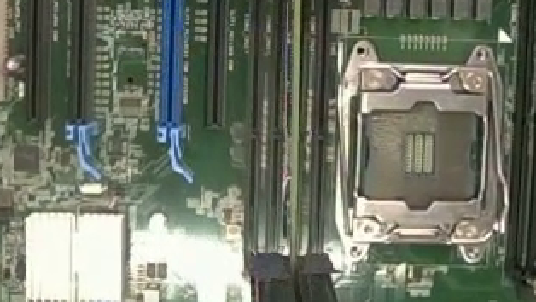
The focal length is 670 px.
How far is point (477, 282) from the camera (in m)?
0.319
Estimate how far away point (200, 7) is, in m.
0.310
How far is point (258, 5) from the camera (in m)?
0.309
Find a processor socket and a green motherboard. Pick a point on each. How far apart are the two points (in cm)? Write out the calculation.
Processor socket: at (422, 178), depth ≈ 31.3 cm
Green motherboard: at (159, 5), depth ≈ 30.9 cm
Difference in the image plane ≈ 14.6 cm
Depth difference = 31.3 − 30.9 = 0.4 cm
Straight-line distance = √(difference in the image plane² + depth difference²) = √(14.6² + 0.4²) = 14.6 cm
